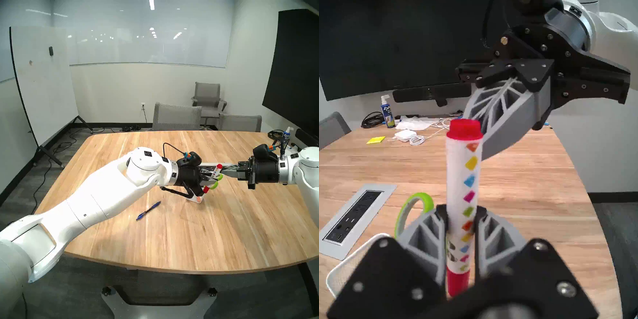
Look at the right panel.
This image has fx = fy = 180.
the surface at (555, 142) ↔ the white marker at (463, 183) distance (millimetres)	665
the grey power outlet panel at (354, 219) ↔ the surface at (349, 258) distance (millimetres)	243
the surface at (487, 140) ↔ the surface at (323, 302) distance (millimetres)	381
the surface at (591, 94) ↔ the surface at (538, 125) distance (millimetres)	44
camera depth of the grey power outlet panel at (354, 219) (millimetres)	379
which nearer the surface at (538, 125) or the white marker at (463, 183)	white marker at (463, 183)
